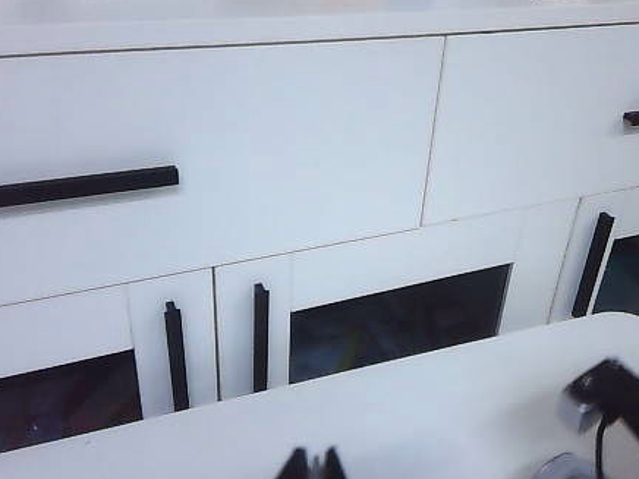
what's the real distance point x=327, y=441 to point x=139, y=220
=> approx. 241 mm
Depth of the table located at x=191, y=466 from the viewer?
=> approx. 554 mm
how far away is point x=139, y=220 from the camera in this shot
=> approx. 533 mm
